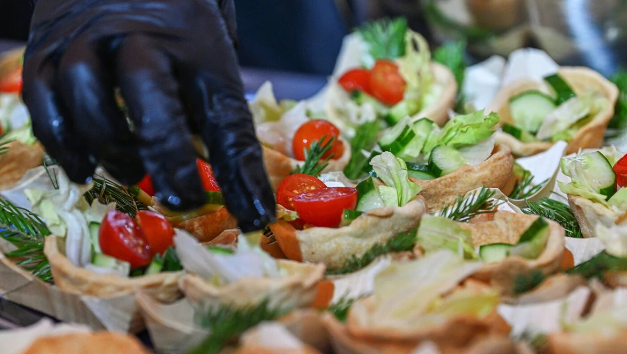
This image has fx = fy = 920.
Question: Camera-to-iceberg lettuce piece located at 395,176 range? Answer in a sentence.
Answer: The iceberg lettuce piece located at 395,176 sits 17.7 inches from the camera.

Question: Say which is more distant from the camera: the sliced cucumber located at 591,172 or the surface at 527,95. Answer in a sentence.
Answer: When the sliced cucumber located at 591,172 and the surface at 527,95 are compared by camera distance, the farther is the surface at 527,95.

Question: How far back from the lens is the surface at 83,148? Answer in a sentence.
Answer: Measured from the camera, the surface at 83,148 is 15.3 inches away.

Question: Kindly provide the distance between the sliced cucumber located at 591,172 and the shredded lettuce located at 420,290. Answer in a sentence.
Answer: Going straight from the sliced cucumber located at 591,172 to the shredded lettuce located at 420,290 covers 5.2 inches.

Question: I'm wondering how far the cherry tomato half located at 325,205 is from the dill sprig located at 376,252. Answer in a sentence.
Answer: The segment joining the dill sprig located at 376,252 and the cherry tomato half located at 325,205 has a length of 1.3 inches.

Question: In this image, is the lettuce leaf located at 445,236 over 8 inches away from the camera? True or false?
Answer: True

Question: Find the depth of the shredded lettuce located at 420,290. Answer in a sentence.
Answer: The shredded lettuce located at 420,290 is at a depth of 14.3 inches.

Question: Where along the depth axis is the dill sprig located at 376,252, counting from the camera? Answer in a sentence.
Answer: The camera is separated from the dill sprig located at 376,252 by 16.4 inches.

